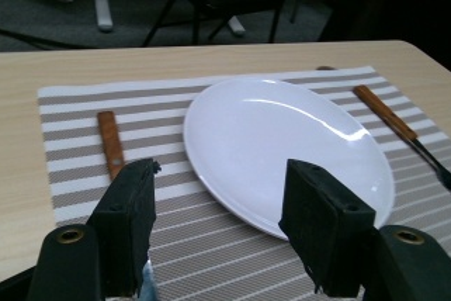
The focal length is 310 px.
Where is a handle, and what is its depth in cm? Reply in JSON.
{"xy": [382, 110], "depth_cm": 37.1}
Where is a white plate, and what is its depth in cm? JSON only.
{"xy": [260, 123], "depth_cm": 31.7}
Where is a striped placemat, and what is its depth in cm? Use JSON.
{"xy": [235, 284], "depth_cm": 21.3}
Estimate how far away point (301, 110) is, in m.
0.340
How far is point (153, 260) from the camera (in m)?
0.213
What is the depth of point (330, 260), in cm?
7.6
